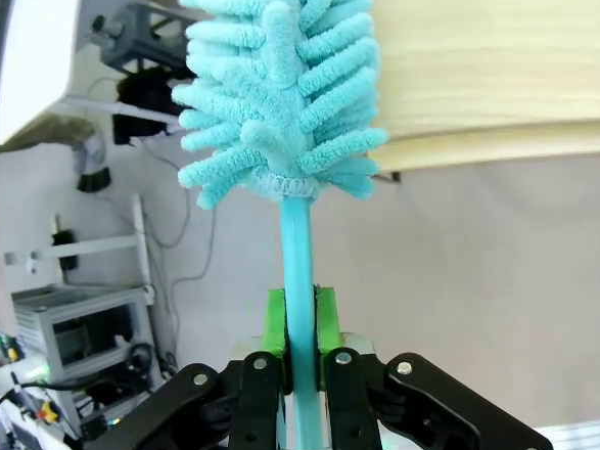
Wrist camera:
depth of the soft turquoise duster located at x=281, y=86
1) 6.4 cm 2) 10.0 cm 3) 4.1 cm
2)

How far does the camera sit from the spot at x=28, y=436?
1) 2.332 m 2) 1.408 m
2)

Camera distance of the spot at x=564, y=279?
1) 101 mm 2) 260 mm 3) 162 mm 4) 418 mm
4)

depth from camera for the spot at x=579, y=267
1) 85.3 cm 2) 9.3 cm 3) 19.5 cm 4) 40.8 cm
4)

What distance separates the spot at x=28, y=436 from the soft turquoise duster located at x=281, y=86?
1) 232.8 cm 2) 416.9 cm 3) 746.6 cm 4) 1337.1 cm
1)

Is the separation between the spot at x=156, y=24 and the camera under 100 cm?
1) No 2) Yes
1)

